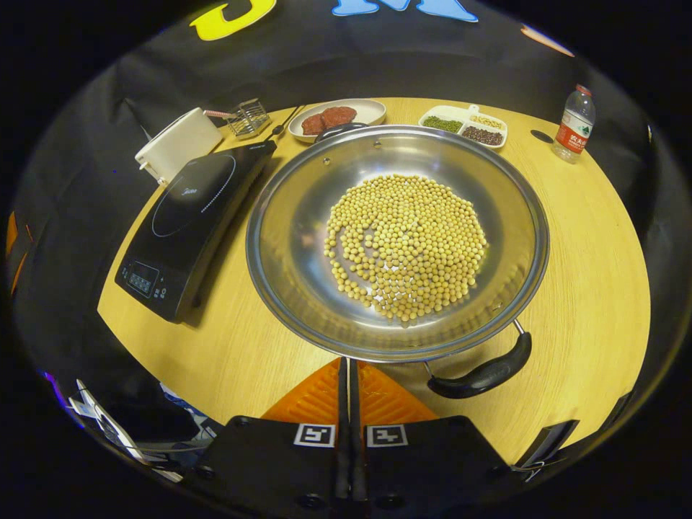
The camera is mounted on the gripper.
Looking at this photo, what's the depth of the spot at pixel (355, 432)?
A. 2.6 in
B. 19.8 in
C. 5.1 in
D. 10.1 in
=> A. 2.6 in
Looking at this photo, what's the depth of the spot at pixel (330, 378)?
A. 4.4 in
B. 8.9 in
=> A. 4.4 in
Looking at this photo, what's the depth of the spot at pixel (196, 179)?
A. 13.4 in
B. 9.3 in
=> A. 13.4 in
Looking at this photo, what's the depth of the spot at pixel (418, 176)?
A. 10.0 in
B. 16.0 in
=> A. 10.0 in
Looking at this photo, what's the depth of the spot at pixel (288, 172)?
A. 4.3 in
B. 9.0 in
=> B. 9.0 in
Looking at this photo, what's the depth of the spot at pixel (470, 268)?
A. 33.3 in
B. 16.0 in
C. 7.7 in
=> C. 7.7 in
